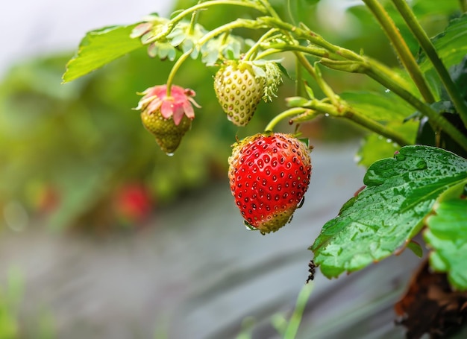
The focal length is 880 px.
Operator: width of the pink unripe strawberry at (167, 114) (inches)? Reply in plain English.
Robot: The width across the pink unripe strawberry at (167, 114) works out to 0.8 in.
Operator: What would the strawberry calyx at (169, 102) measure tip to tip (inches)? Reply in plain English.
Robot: Along its longest axis, the strawberry calyx at (169, 102) measures 0.9 in.
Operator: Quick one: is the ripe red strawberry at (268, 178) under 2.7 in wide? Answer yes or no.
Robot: yes
